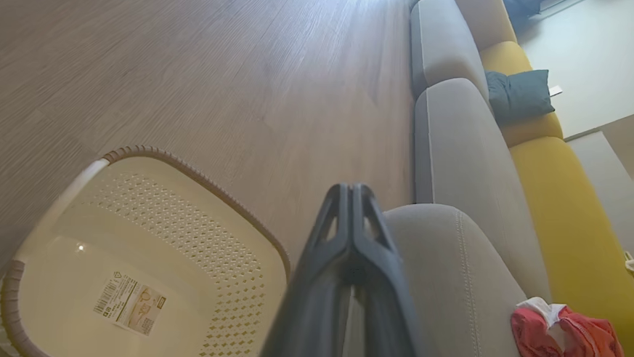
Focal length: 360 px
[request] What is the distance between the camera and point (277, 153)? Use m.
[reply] 0.830 m
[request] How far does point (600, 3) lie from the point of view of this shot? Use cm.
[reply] 246.8 cm
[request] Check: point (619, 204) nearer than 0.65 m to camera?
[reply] Nope
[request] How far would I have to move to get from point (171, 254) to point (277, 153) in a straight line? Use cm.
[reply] 35.0 cm
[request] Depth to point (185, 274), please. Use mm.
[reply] 557 mm
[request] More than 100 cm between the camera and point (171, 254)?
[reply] Nope
